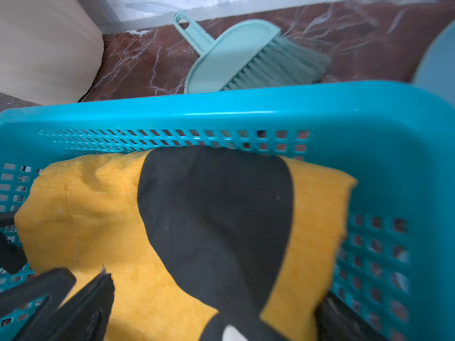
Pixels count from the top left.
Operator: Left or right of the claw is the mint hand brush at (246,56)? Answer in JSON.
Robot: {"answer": "right"}
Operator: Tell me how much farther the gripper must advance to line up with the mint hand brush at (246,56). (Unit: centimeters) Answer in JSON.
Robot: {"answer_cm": 18.2}
